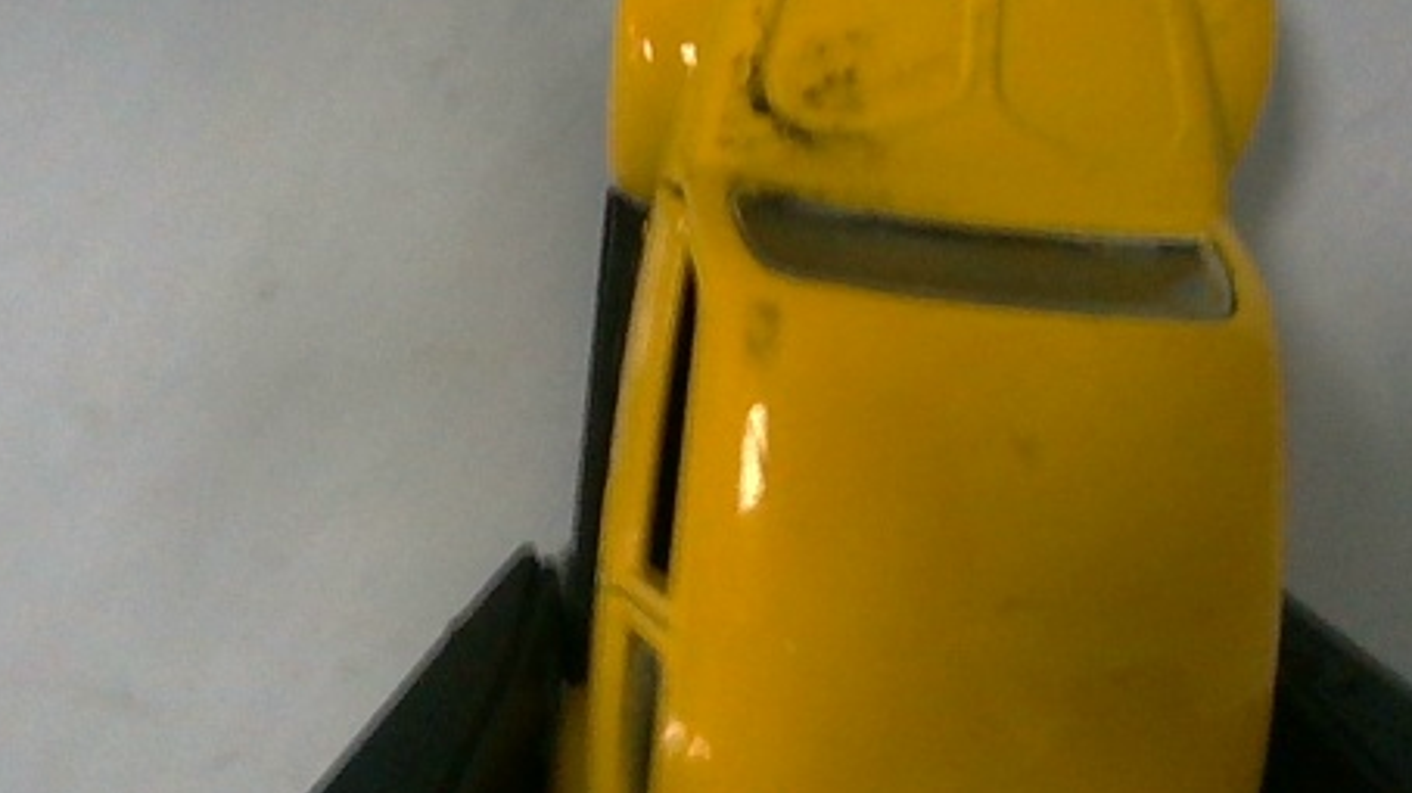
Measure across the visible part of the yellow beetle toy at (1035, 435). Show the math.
Real span: about 4.0 cm
Opposite edges: (624, 402), (1281, 456)
Span in pixels = sqrt((1281 - 624)^2 + (456 - 402)^2) = 659 px
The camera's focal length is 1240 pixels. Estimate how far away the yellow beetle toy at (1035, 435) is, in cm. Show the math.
Distance from the camera = focal length * real span / span in pixels = 1240 * 4.0 / 659 = 7.5 cm
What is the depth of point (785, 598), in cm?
6.8
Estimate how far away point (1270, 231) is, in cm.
11.5
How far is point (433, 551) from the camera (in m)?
0.109
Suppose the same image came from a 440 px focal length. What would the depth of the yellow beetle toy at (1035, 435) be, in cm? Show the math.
Distance from the camera = focal length * real span / span in pixels = 440 * 4.0 / 659 = 2.7 cm
